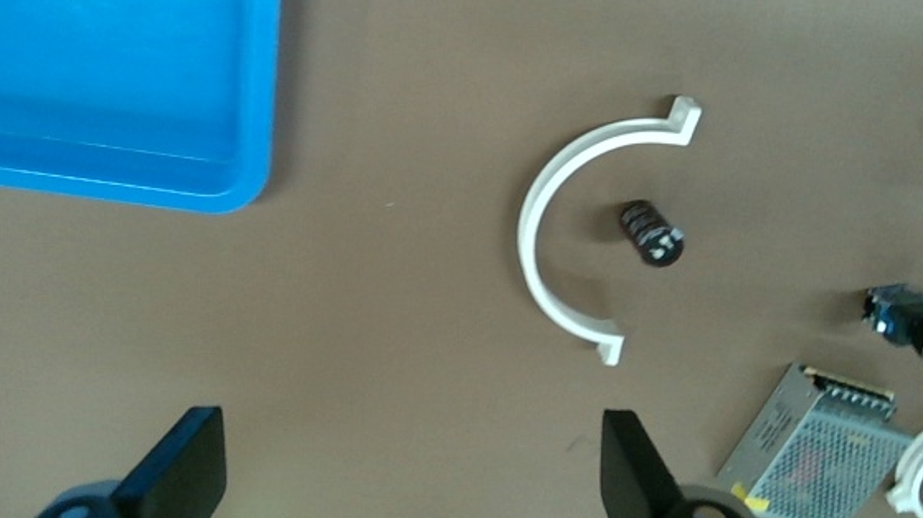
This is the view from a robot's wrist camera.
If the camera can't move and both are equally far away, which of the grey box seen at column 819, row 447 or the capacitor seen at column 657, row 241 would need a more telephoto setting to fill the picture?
the capacitor

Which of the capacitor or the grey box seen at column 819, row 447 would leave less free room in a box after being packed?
the grey box

